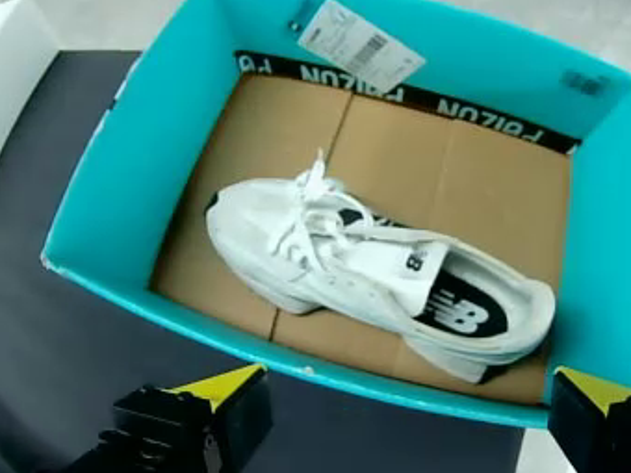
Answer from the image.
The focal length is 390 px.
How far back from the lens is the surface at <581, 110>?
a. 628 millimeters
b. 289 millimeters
b.
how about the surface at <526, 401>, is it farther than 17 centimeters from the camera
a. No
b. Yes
b.
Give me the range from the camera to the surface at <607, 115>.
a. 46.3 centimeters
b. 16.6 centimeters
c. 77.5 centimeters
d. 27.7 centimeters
d.
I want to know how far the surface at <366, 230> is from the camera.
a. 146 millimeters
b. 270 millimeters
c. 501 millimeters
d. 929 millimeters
b.
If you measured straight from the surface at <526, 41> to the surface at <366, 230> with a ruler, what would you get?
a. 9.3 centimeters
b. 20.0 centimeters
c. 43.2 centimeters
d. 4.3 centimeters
b.
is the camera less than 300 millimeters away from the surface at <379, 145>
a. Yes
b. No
b.
